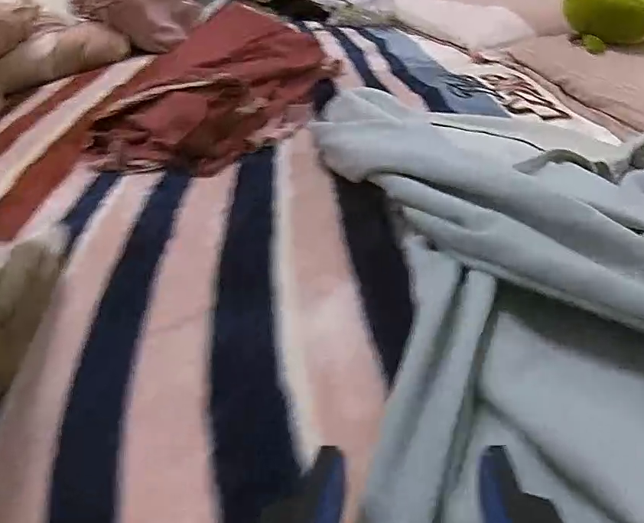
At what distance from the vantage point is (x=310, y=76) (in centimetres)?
50.5

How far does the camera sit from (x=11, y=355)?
0.187 m

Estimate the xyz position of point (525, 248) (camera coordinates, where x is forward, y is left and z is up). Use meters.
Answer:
(0.209, -0.096, 0.008)

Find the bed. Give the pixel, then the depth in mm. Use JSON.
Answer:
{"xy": [170, 310], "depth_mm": 231}

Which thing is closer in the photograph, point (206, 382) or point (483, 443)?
point (483, 443)

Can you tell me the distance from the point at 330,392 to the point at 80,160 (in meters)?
0.380

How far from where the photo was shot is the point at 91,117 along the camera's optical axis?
0.563 m

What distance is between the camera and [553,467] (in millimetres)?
144

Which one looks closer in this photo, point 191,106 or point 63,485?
point 63,485

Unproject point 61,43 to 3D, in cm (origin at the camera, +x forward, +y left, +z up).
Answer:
(80.7, 56.4, 47.4)

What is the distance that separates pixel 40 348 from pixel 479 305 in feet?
0.722

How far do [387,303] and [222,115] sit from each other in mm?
245

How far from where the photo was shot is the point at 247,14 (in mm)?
533

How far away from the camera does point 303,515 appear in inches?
3.49

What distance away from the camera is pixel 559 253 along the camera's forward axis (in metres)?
0.207

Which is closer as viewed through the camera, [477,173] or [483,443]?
[483,443]

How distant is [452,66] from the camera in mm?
757

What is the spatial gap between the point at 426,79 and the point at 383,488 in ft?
2.090
